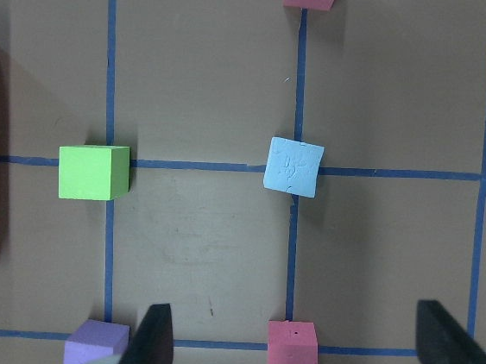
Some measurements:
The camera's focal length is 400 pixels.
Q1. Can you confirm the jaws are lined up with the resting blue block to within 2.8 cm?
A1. no

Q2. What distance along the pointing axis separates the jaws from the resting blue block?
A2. 30.6 cm

